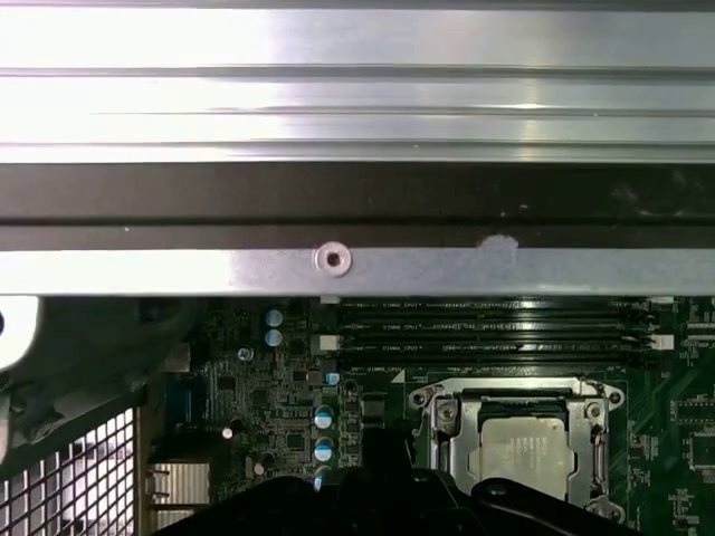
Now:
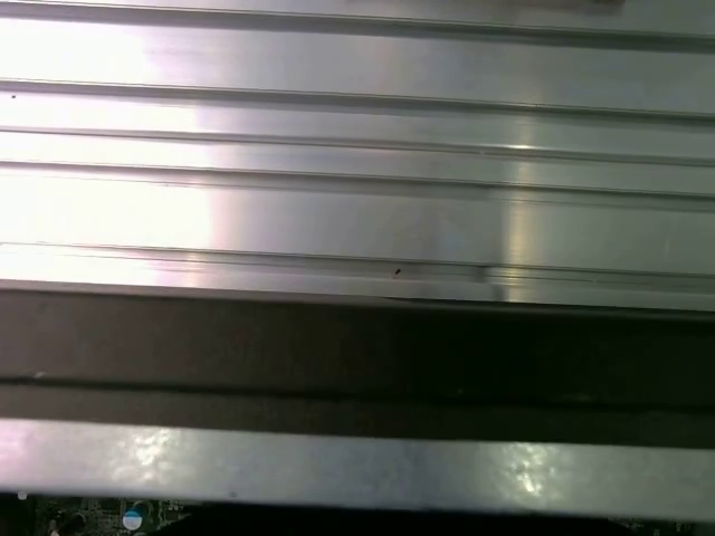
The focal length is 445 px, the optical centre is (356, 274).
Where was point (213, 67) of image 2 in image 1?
[358, 44]
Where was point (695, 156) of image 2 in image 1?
out of view
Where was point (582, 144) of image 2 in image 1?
[695, 101]
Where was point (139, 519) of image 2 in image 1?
[328, 452]
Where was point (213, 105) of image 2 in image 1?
[359, 79]
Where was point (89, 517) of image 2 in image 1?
[278, 454]
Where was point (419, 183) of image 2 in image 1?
[543, 145]
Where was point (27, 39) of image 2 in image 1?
[184, 26]
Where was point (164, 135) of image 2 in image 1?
[314, 109]
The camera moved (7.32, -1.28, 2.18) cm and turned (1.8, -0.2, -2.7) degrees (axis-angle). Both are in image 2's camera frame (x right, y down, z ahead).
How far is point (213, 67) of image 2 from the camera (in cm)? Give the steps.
Match in image 1: (358, 44)
Lens distortion: small
Corrected for the turn = (358, 44) rotated by (-1.8, 0.2, 2.7) degrees = (370, 62)
Disparity in x = 370 - 213 = 157 px
Pixels from centre = 370 - 356 = 14 px
Depth = (focal length * move right - pixels from centre * move ahead) / disparity = (445 * 7.32 - 14 * 2.18) / 157 = (3257.4 - 30.52) / 157 = 3226.88 / 157 = 20.6 cm
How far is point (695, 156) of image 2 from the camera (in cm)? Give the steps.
Match in image 1: out of view, so can't triangulate
Estimated depth ~ 20.5 cm
